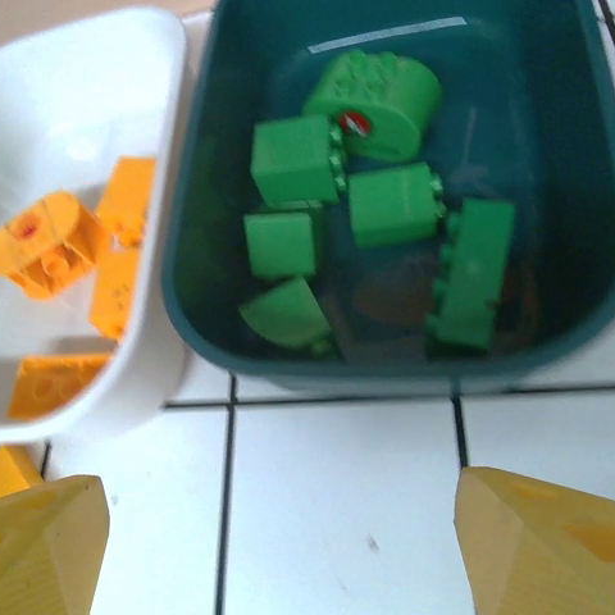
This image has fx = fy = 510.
Can you confirm whether the gripper is to the right of the orange lego near <55, 242>? True or false?
Answer:
true
Toward which side of the image, left or right, must the white tray near <41, 118> move to be horizontally centred?
Answer:
right
Vertically in the image, from the green lego near <383, 96> to the white tile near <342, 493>: up or down?
Answer:
down
Is the white tile currently to the left of your hand? True or false?
Answer:
false
Could you check if the green lego near <383, 96> is to the left or right of the white tray near <41, 118> in this image?
Answer:
right
